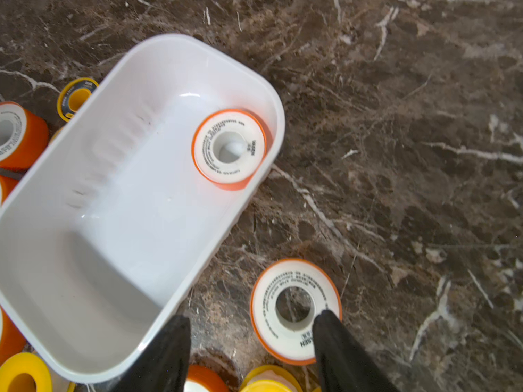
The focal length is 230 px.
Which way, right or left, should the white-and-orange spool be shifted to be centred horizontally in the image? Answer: Right.
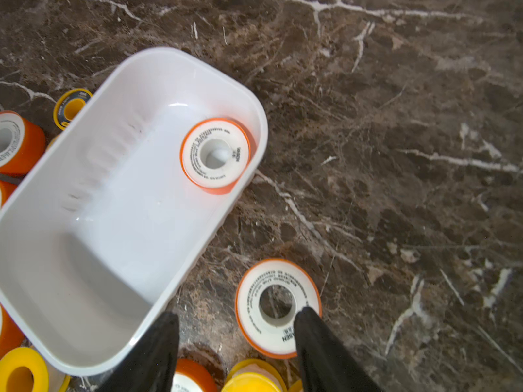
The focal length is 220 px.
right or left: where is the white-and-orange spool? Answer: Left.
